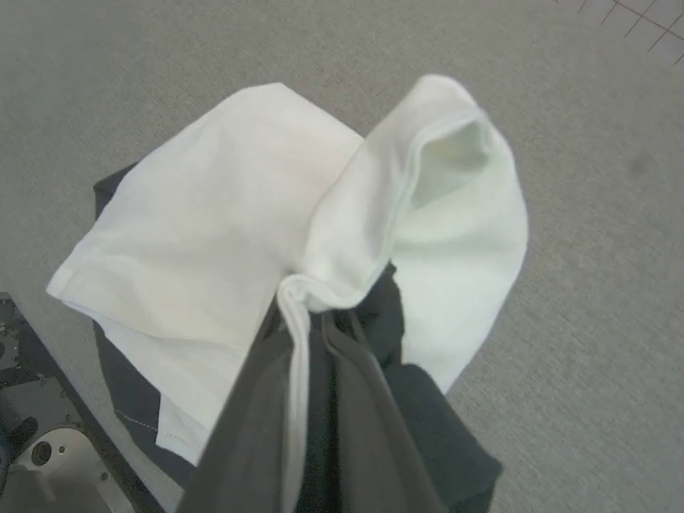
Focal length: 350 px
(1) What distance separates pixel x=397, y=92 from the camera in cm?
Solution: 26.1 centimeters.
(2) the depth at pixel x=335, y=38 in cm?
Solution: 27.8 centimeters.
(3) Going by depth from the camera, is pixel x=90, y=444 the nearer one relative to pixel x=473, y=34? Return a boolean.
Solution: False
